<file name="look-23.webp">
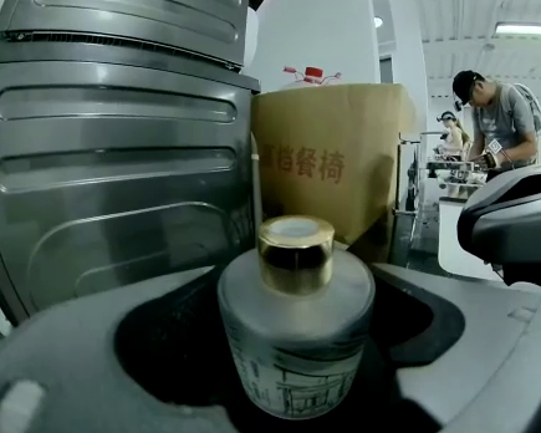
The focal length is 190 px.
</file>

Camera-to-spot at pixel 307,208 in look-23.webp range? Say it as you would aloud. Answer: Fifty-seven centimetres
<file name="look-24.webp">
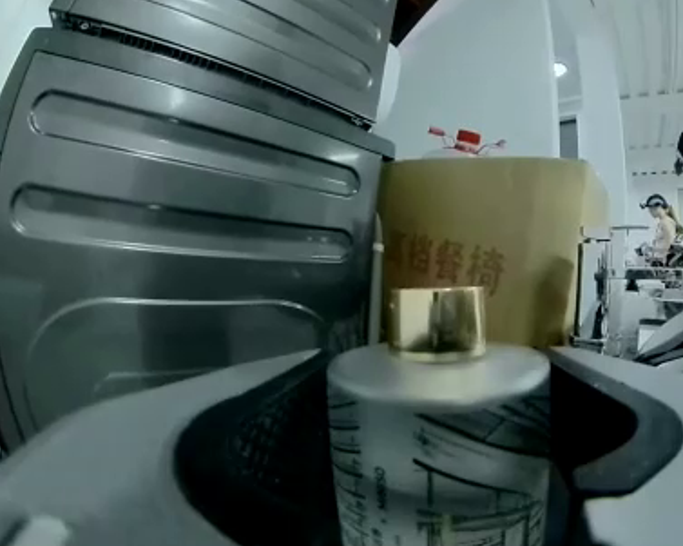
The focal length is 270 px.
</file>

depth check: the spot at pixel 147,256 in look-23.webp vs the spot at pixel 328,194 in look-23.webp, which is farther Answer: The spot at pixel 328,194 in look-23.webp
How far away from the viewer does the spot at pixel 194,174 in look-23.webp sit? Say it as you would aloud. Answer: Thirty-two centimetres
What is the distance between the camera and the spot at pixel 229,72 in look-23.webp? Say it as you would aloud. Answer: Thirty centimetres
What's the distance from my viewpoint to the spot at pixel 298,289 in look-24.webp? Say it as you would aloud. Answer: Thirty-seven centimetres
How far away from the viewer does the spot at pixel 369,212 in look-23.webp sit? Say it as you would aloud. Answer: Forty-five centimetres
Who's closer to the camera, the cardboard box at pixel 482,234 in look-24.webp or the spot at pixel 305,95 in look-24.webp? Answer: The spot at pixel 305,95 in look-24.webp
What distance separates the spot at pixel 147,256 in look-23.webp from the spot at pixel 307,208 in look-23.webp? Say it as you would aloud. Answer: Forty-three centimetres
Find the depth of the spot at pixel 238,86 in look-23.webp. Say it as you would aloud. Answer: Thirty-two centimetres
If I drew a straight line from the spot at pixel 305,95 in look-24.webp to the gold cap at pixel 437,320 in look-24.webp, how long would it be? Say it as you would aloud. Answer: Thirty-six centimetres
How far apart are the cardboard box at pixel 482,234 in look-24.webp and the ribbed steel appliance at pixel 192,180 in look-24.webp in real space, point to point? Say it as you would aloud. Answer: Forty-six centimetres
